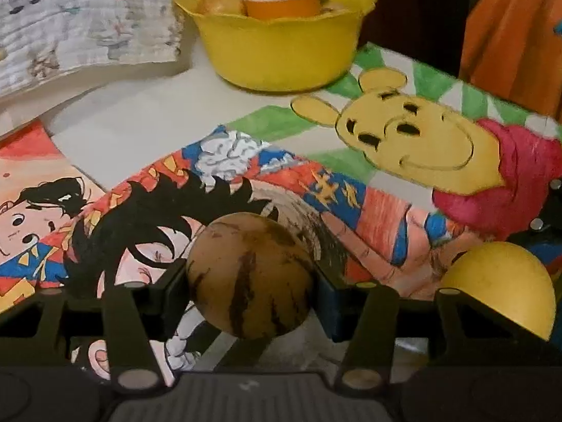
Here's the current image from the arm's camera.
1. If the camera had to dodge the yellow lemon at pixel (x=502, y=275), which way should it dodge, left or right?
left
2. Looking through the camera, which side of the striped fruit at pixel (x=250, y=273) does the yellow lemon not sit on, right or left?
left
